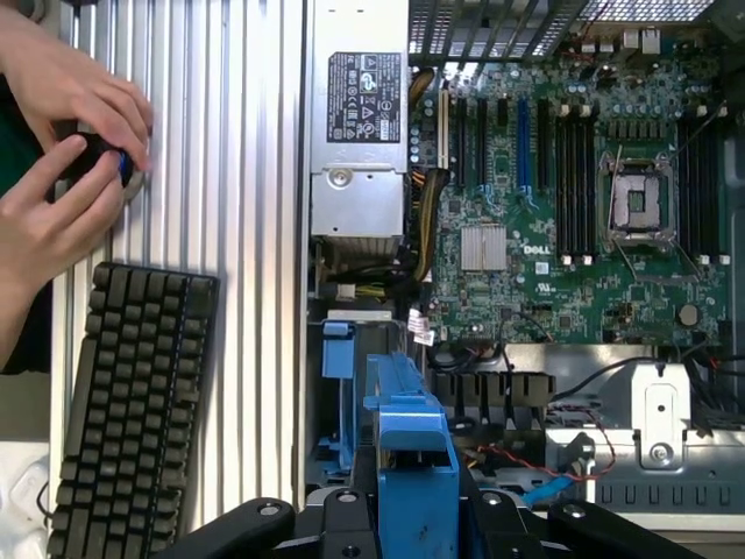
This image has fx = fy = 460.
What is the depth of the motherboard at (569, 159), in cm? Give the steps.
True size ~ 28.5 cm
Opposite edges: (569, 57), (569, 342)
Apparent size = 342 - 57 = 285 px
Distance = focal length * true size / apparent size = 460 * 28.5 / 285 = 46.0 cm
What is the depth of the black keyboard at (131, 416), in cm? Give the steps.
True size ~ 11.6 cm
Opposite edges: (72, 407), (191, 427)
Apparent size = sqrt((191 - 72)**2 + (427 - 407)**2) = 121 px
Distance = focal length * true size / apparent size = 460 * 11.6 / 121 = 44.1 cm
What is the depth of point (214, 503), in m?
0.467
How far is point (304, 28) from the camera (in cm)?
31.4
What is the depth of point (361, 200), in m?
0.309
